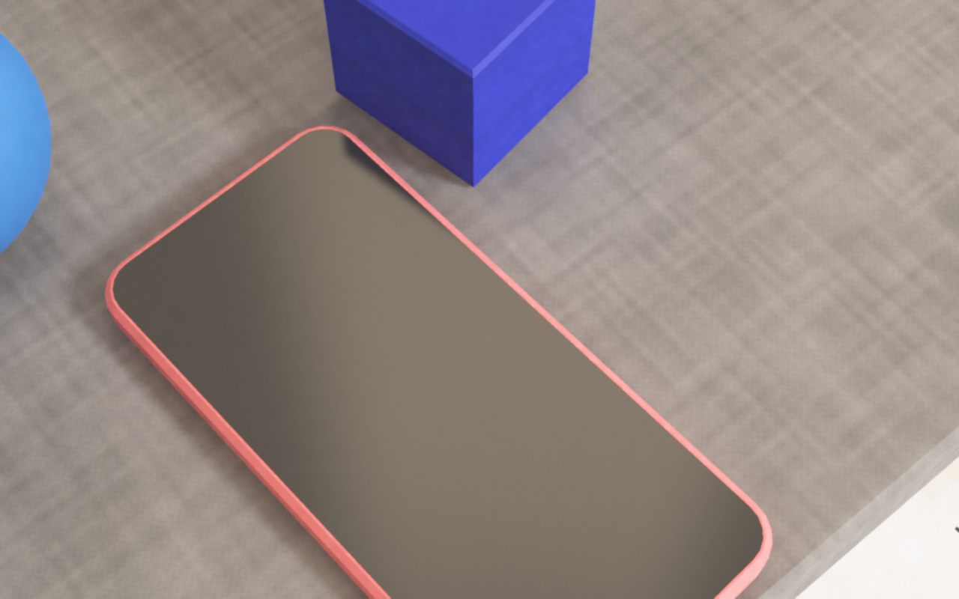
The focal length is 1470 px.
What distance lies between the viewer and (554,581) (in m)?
0.29

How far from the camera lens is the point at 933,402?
32.0 cm

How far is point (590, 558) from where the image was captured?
0.965 ft

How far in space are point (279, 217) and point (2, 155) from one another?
63mm

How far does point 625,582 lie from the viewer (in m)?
0.29

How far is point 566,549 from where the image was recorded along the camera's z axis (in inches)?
11.61

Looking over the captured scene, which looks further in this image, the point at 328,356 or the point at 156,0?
the point at 156,0

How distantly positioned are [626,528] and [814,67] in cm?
13.4

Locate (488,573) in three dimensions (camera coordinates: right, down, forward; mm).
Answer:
(2, 54, 293)

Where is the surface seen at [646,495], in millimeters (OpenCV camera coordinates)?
(34, 40, 301)

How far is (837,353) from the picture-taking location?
1.068ft

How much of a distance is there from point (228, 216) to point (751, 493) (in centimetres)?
13.1

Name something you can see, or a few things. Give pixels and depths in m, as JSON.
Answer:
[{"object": "phone", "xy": [422, 397], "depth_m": 0.311}]

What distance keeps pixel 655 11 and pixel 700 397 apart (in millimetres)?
108

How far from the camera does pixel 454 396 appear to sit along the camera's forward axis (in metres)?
0.31

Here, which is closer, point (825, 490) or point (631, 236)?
point (825, 490)

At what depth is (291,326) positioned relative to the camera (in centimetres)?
31.9

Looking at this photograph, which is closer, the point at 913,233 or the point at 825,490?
the point at 825,490
